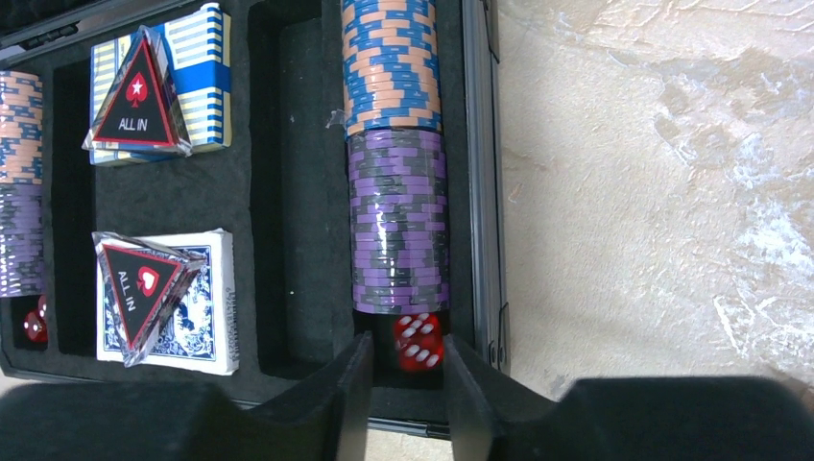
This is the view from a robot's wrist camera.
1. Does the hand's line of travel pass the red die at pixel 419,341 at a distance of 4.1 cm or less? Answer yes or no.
Yes
